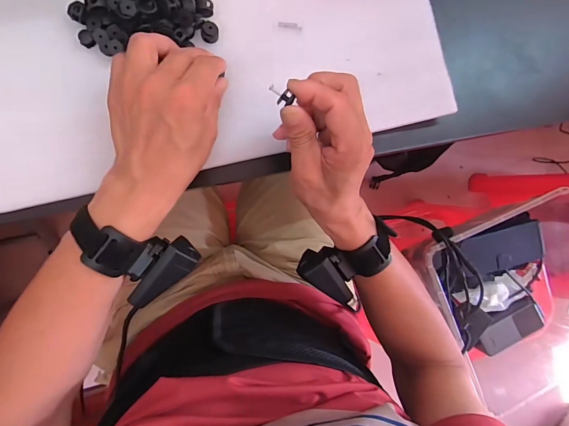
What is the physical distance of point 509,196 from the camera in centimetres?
108.0

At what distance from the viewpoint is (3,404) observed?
0.25m

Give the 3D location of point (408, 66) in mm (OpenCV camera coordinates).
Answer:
(131, -155, 350)

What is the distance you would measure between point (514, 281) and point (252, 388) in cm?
64.5

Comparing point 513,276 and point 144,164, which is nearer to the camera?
point 144,164

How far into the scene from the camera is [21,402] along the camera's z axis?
25.3cm

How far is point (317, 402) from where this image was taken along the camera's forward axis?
0.29 metres

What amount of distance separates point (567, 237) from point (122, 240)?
75.3 centimetres

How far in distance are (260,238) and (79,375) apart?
0.970ft

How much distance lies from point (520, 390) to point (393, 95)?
65.1cm

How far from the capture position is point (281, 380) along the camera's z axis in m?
0.30

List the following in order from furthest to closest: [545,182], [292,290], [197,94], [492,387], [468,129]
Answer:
[545,182] > [492,387] > [292,290] > [468,129] > [197,94]

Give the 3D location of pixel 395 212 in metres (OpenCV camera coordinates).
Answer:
(0.389, -0.002, 1.163)

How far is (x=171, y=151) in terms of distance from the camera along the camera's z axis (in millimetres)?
260

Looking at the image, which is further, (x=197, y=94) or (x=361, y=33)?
(x=361, y=33)

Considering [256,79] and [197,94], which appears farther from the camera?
[256,79]

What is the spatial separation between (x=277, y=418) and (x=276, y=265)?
234 mm

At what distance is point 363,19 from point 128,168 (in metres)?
0.28

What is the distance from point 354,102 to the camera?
261 mm

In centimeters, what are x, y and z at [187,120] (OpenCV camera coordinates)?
(-7.4, -7.0, 25.3)

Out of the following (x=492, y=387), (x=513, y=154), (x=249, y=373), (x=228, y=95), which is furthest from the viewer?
(x=513, y=154)

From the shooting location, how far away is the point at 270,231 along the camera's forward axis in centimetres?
51.9

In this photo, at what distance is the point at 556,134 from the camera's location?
4.136 ft
